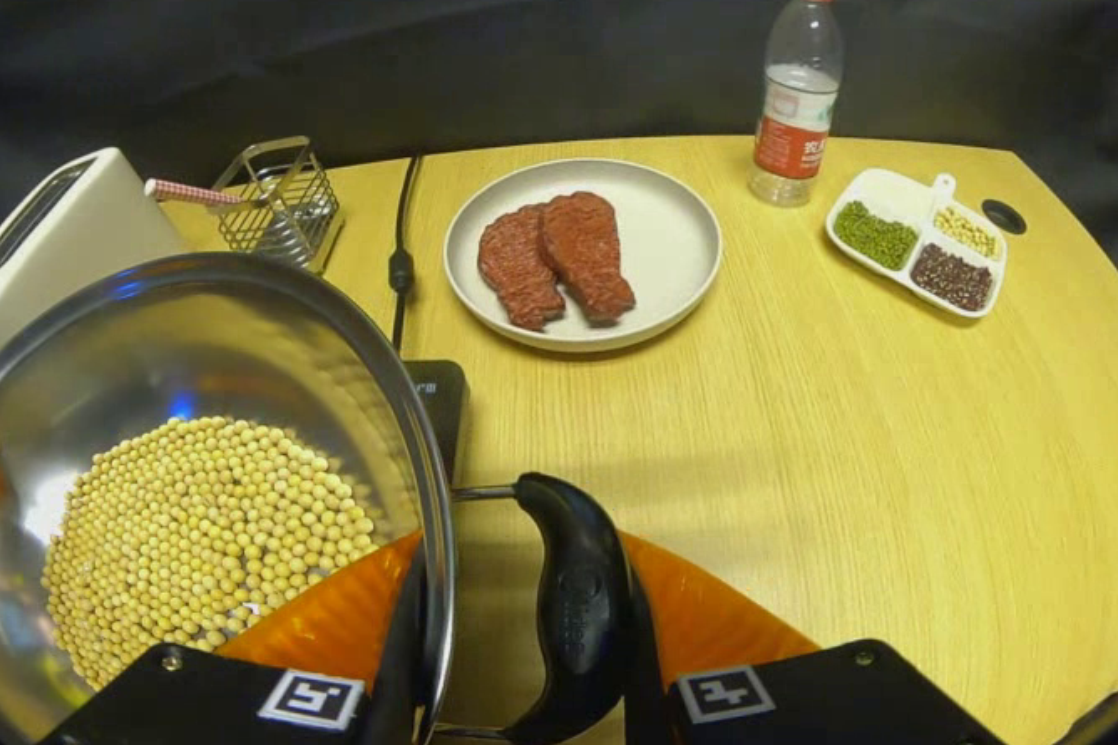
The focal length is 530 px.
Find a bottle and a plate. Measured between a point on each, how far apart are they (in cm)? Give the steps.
Bottle: pixel (807, 35), depth ≈ 30.4 cm
Plate: pixel (665, 220), depth ≈ 42.3 cm
Gap across the image ≈ 17.9 cm
Depth gap = 42.3 - 30.4 = 11.9 cm
Distance = √(gap across the image² + depth gap²) = √(17.9² + 11.9²) = 21.5 cm
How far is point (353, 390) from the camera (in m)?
0.180
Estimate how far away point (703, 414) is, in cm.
31.3
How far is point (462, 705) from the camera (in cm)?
20.9
